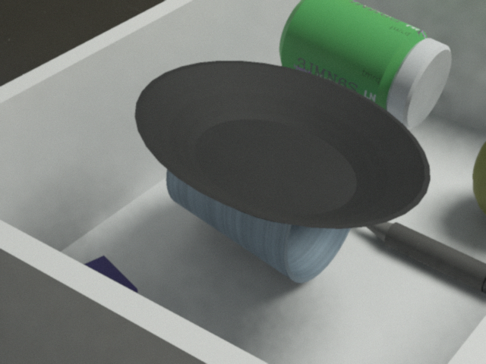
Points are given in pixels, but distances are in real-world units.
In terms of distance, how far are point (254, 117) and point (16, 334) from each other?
17.8cm

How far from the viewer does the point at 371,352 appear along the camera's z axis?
0.52 meters

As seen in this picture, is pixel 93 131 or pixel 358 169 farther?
pixel 93 131

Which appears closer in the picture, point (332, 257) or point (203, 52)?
point (332, 257)

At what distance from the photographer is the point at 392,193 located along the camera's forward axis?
1.567 ft

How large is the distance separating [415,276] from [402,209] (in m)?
0.12

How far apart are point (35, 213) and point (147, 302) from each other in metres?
0.20

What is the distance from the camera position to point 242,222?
1.760ft

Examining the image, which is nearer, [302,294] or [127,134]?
[302,294]

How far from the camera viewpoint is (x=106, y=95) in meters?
0.57

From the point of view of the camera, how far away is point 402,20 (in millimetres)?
695

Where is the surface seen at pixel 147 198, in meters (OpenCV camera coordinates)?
(-0.063, 0.011, 0.632)

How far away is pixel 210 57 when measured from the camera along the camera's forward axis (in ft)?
2.12

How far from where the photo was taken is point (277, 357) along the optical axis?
1.685ft

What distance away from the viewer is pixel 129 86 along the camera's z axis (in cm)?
58.5

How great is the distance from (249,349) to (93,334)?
0.15 m

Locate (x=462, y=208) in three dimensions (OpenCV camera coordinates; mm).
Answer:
(142, 17, 622)
